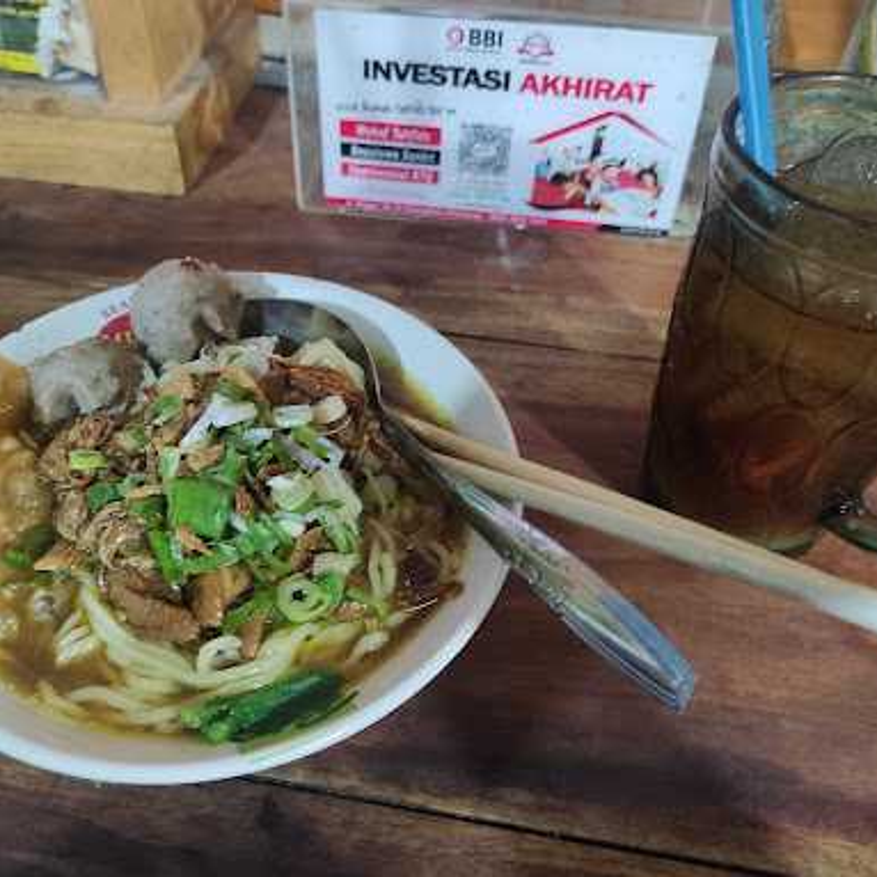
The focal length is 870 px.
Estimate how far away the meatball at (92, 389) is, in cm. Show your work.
Opposite edges: (30, 397), (142, 358)
Actual size across the view ~ 3.6 cm
Apparent size = sqrt((142 - 30)**2 + (397 - 358)**2) = 119 px
Depth = focal length * actual size / apparent size = 870 * 3.6 / 119 = 26.3 cm
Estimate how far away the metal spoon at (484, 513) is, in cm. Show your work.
Opposite edges: (254, 297), (692, 693)
Actual size across the view ~ 14.2 cm
Apparent size = sqrt((692 - 254)**2 + (693 - 297)**2) = 590 px
Depth = focal length * actual size / apparent size = 870 * 14.2 / 590 = 20.9 cm
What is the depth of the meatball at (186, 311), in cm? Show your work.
Opposite edges: (129, 309), (242, 309)
Actual size across the view ~ 3.6 cm
Apparent size = 242 - 129 = 113 px
Depth = focal length * actual size / apparent size = 870 * 3.6 / 113 = 27.7 cm
